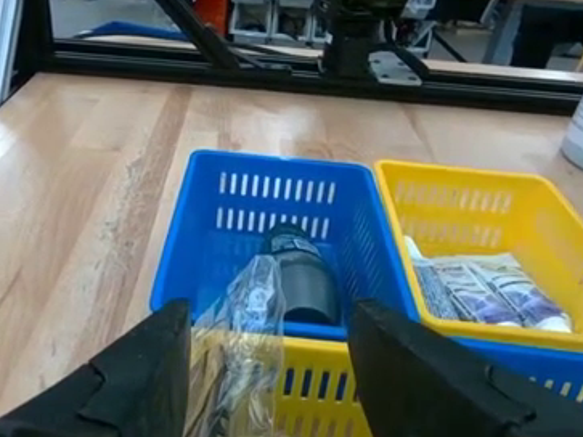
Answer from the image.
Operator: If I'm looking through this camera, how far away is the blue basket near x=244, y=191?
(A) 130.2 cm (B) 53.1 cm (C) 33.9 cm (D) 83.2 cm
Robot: (C) 33.9 cm
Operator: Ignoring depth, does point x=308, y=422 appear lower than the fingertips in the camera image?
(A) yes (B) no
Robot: (A) yes
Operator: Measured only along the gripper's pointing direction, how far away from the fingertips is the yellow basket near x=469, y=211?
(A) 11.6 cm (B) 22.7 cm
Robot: (B) 22.7 cm
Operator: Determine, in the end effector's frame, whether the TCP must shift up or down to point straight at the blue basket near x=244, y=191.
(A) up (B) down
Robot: (B) down
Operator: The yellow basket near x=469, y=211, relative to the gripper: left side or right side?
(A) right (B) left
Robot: (A) right
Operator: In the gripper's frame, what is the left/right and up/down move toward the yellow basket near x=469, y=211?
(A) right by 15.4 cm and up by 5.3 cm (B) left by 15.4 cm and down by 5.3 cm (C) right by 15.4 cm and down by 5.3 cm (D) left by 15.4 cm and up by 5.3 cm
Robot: (C) right by 15.4 cm and down by 5.3 cm
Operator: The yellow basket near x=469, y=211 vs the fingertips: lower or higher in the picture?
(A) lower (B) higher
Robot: (B) higher
